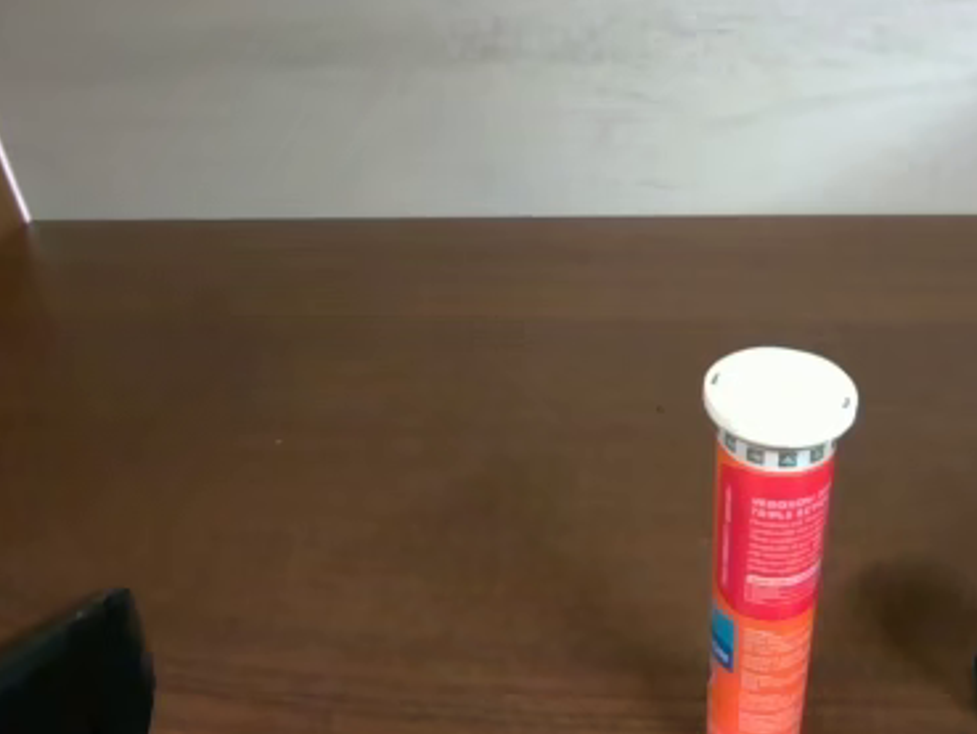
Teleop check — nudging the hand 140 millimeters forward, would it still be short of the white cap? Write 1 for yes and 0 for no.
0
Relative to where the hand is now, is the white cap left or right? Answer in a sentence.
In this image, the white cap sits on the gripper's right.
